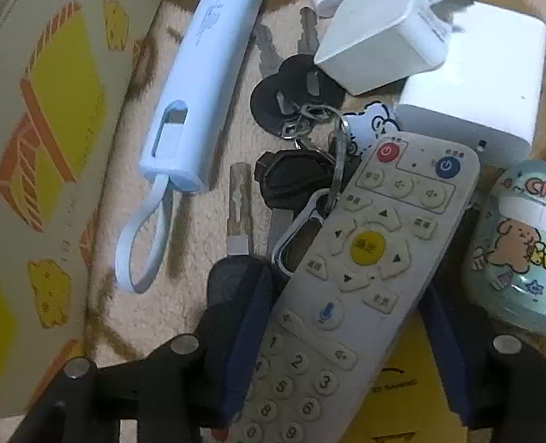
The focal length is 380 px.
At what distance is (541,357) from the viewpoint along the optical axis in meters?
0.063

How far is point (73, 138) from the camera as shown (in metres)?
0.146

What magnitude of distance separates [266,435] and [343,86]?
130 mm

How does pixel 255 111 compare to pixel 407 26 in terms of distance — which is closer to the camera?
pixel 407 26

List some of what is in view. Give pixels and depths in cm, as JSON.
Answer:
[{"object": "white charger cube", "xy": [389, 32], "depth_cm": 10.6}, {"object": "cartoon earbud case", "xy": [542, 247], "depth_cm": 9.3}, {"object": "white block", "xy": [475, 81], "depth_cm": 10.9}, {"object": "light-blue power bank", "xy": [204, 88], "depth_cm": 14.1}, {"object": "white remote control", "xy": [352, 290], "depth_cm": 10.4}]

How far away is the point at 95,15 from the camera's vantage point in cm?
14.3

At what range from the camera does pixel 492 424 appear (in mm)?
60

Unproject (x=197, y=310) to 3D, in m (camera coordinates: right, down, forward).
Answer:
(-0.030, 0.034, 0.141)

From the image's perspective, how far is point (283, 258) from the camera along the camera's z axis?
0.430ft

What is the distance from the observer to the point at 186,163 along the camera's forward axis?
0.442ft

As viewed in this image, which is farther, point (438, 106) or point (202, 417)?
point (438, 106)

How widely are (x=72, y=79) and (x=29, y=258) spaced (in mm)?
75

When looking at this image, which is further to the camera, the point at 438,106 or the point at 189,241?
the point at 189,241

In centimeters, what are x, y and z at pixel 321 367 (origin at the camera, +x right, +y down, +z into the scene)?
(1.2, 4.2, 10.2)

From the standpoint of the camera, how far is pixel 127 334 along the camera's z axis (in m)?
0.147

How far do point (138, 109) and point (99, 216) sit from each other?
55 millimetres

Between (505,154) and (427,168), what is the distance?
0.036 meters

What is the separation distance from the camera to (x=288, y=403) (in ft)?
0.338
